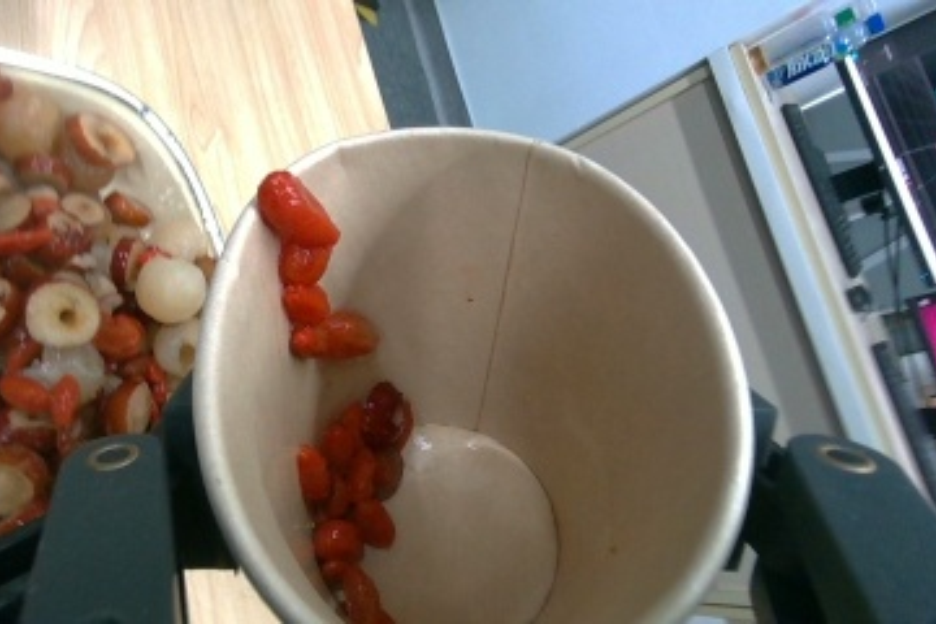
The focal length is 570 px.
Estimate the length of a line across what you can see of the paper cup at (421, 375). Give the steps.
Actual size ≈ 7.1 cm
Edges: (196, 375), (744, 375)
Size in pixels = 744 − 196 = 548 px
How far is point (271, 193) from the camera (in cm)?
8.5
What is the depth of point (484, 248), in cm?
11.7
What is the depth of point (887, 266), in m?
1.457
